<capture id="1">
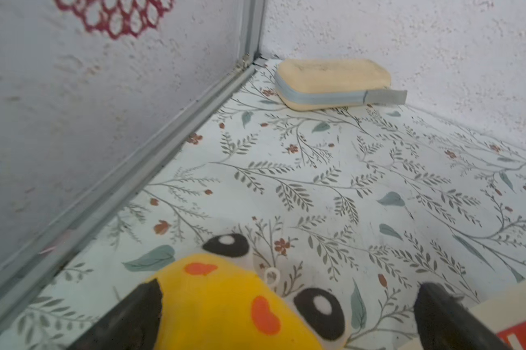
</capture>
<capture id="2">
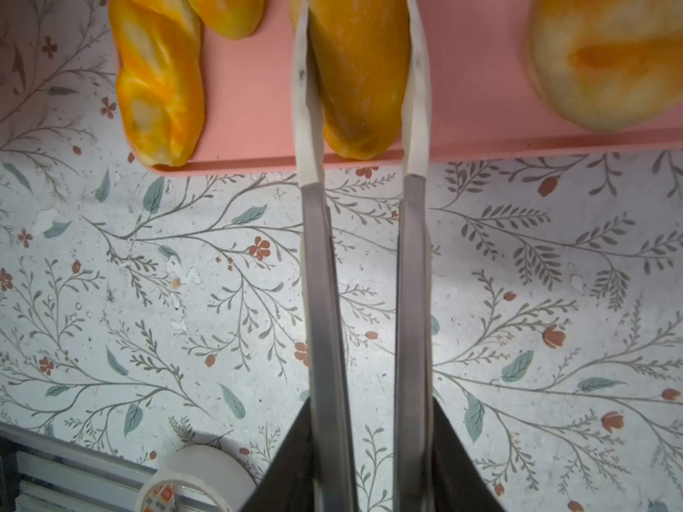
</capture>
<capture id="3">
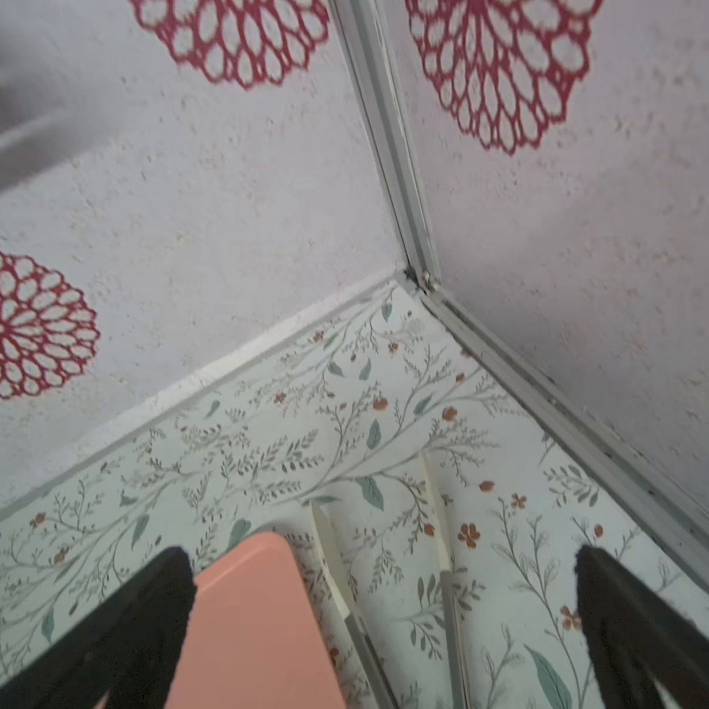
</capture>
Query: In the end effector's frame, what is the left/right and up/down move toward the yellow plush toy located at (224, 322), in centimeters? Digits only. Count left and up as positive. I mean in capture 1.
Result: (2.4, -2.0)
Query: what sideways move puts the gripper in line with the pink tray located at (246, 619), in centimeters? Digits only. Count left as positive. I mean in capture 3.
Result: 10.7
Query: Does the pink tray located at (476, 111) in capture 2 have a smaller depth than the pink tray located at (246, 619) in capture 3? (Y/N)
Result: Y
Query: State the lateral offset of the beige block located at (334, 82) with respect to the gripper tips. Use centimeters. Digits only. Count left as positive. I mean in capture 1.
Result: -6.5
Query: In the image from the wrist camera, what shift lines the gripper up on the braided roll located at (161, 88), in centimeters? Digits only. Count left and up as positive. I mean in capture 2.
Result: (11.9, 9.1)
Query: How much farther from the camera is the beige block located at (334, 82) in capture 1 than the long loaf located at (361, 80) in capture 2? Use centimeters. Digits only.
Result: 25.5
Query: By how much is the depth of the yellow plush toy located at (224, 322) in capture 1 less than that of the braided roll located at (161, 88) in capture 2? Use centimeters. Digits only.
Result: 5.5
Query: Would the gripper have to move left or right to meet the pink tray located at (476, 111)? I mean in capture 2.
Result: right
